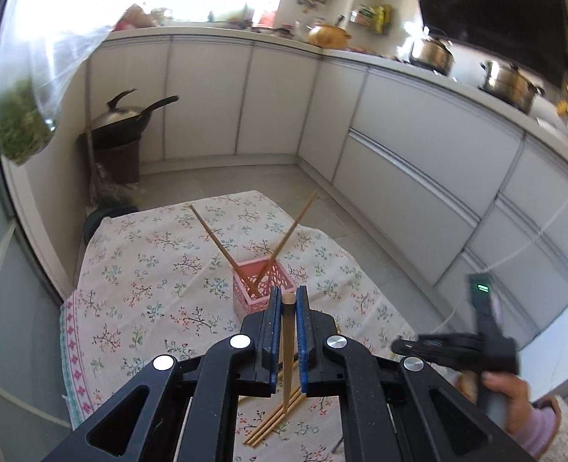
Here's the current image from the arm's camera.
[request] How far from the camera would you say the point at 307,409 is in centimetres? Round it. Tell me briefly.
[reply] Seen from the camera, the point at 307,409 lies at a depth of 29 cm.
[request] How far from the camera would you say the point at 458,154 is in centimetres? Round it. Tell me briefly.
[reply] Seen from the camera, the point at 458,154 lies at a depth of 63 cm.
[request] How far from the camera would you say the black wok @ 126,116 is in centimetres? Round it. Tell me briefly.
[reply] Seen from the camera, the black wok @ 126,116 lies at a depth of 70 cm.
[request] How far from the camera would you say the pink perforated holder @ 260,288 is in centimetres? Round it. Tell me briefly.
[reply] Seen from the camera, the pink perforated holder @ 260,288 lies at a depth of 38 cm.
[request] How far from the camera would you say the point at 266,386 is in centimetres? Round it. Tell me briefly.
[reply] Seen from the camera, the point at 266,386 lies at a depth of 7 cm.
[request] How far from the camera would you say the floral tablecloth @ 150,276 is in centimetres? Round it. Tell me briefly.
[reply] Seen from the camera, the floral tablecloth @ 150,276 lies at a depth of 41 cm.
